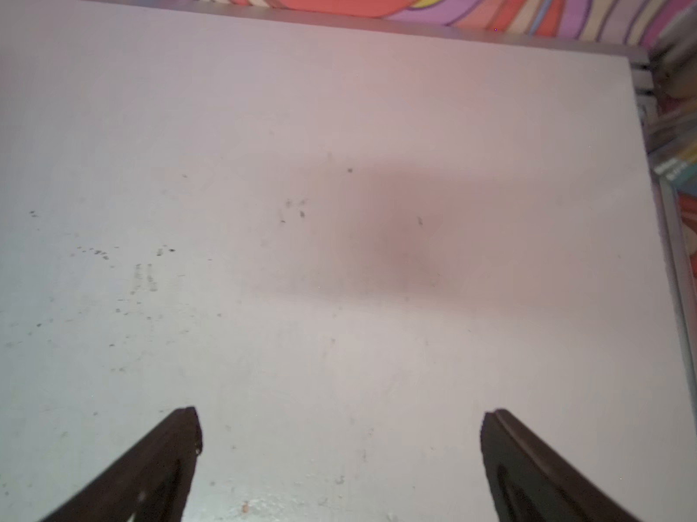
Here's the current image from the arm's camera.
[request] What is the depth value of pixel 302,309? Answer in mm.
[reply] I'd estimate 226 mm.
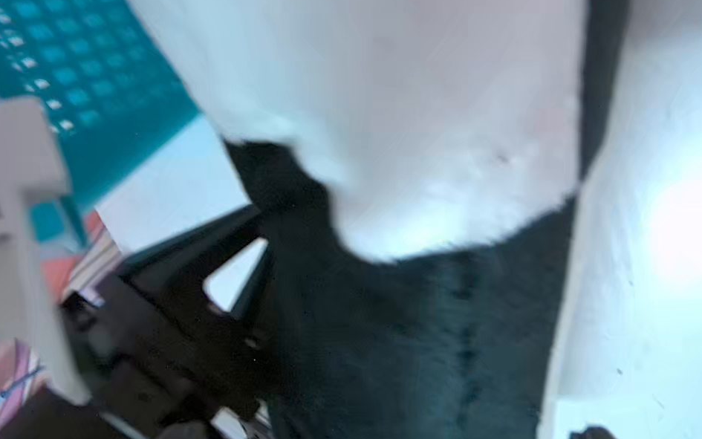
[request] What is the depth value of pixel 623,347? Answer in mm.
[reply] I'd estimate 185 mm.
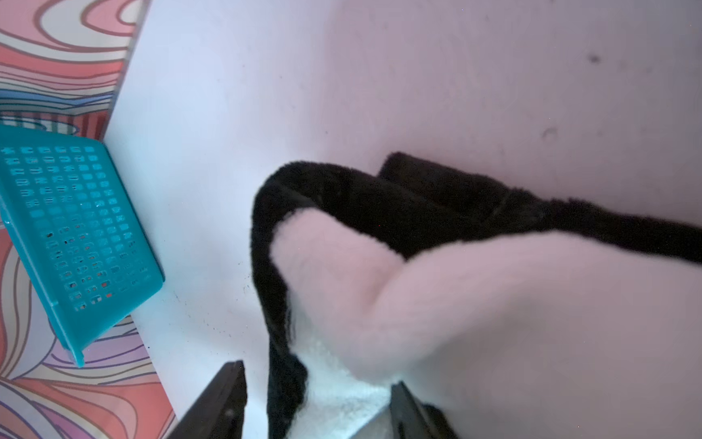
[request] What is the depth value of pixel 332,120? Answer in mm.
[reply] I'd estimate 141 mm.
